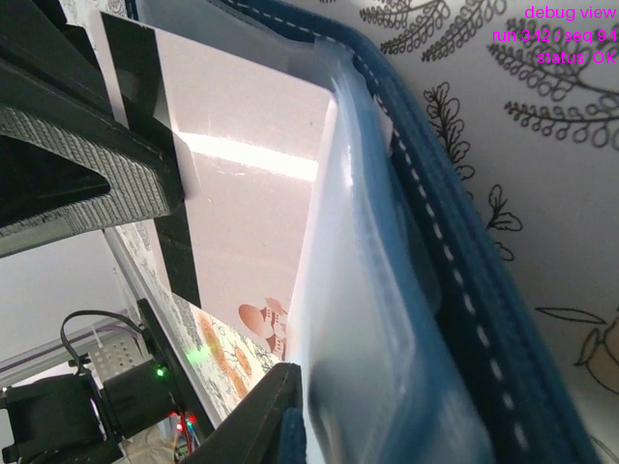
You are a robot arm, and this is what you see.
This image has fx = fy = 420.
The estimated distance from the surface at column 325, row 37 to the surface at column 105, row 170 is 5.8 centimeters.
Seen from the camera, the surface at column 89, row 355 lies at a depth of 72.9 centimeters.
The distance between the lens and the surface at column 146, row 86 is 8.9 centimeters.
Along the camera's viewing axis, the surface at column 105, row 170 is 9.9 centimeters out.
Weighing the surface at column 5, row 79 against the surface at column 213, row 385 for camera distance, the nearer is the surface at column 5, row 79.
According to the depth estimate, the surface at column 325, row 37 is 7.7 centimeters from the camera.
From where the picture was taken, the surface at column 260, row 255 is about 10.1 centimeters away.
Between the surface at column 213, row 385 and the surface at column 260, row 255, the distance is 25.8 centimeters.
